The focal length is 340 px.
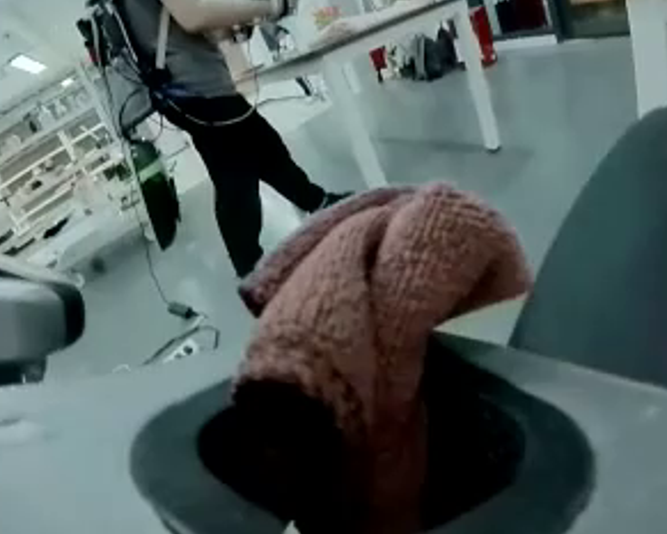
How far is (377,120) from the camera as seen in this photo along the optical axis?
2455mm

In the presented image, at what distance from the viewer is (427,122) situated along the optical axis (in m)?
2.028

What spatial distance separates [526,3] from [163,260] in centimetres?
361.2

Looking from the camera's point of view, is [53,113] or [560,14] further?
[53,113]

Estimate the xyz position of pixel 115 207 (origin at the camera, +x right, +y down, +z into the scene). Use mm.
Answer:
(-1674, -372, 2467)

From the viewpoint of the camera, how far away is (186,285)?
173.0cm

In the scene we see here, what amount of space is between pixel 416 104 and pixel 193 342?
2169 millimetres

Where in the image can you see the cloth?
[374, 296]

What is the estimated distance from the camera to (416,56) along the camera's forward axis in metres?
2.764

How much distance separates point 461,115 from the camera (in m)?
1.885

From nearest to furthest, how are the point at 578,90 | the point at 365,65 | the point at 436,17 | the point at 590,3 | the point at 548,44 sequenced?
the point at 436,17 → the point at 578,90 → the point at 590,3 → the point at 548,44 → the point at 365,65

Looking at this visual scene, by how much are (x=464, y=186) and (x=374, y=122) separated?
1.371 m

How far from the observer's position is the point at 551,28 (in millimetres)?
2166

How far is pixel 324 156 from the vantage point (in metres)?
2.314

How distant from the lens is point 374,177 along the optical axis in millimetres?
1132

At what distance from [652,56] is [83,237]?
3.202 metres

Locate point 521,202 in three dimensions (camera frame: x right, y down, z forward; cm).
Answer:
(66.7, -20.1, 111.8)
